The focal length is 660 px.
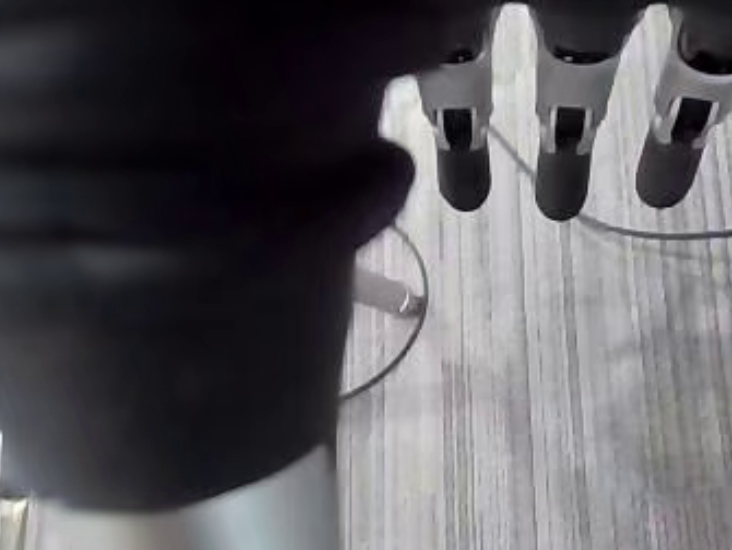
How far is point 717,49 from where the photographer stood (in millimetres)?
105

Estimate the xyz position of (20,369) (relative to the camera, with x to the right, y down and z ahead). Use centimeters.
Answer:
(-3.1, 0.9, 6.5)

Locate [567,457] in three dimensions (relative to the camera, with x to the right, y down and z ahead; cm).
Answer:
(18.4, 16.7, 57.4)

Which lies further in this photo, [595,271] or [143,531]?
[595,271]

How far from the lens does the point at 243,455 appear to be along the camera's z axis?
0.071m

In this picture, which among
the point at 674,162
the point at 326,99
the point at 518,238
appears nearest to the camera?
the point at 326,99

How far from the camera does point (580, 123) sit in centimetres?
15.0

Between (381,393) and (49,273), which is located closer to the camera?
(49,273)

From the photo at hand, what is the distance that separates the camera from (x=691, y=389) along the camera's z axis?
0.531m

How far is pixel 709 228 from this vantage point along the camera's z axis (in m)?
0.562

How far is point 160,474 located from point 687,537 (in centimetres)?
55.5

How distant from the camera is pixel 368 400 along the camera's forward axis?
2.317 ft

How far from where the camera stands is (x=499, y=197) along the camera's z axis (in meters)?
0.683

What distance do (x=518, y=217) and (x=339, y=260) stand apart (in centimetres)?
62.1

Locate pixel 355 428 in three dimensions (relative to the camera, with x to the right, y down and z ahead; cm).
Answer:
(-1.0, 16.5, 70.5)

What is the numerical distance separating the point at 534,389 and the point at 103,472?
1.892ft

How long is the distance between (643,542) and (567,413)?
0.428 ft

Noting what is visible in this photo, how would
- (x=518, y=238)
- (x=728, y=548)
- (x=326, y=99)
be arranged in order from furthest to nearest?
(x=518, y=238) → (x=728, y=548) → (x=326, y=99)

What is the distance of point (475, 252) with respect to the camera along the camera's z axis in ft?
2.240

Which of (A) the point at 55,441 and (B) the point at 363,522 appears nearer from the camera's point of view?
(A) the point at 55,441

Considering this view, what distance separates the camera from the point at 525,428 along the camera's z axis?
60.3cm

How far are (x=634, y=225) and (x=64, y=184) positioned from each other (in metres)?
0.609

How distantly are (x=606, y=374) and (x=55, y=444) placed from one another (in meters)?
0.570
